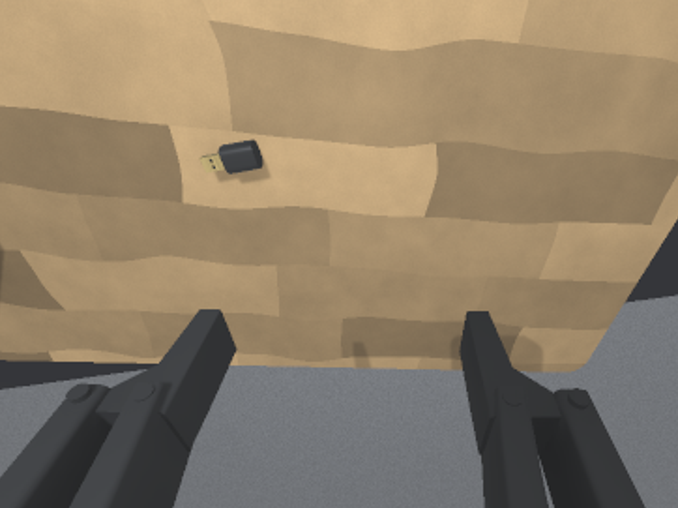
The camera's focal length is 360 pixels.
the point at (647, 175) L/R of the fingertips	Right.
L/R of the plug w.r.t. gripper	Left.
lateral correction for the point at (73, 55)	13.8 centimetres to the left.
